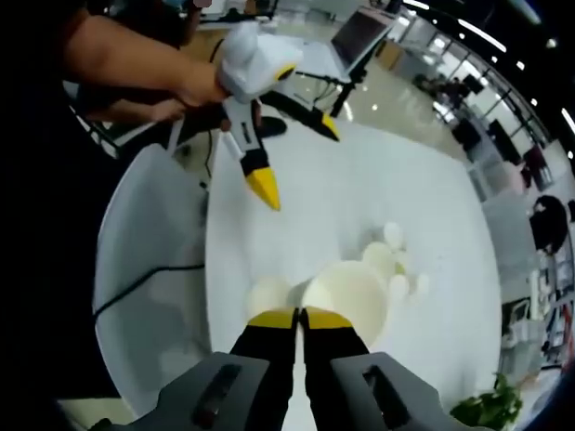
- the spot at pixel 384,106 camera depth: 247.3 cm
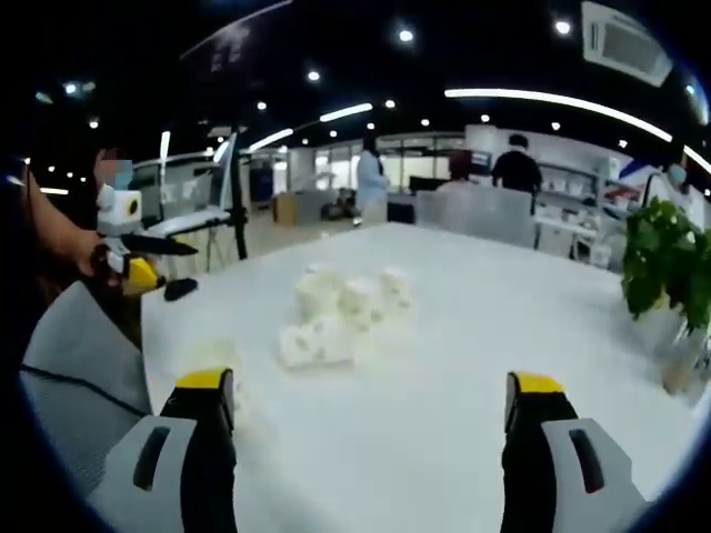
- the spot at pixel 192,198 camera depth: 454.3 cm
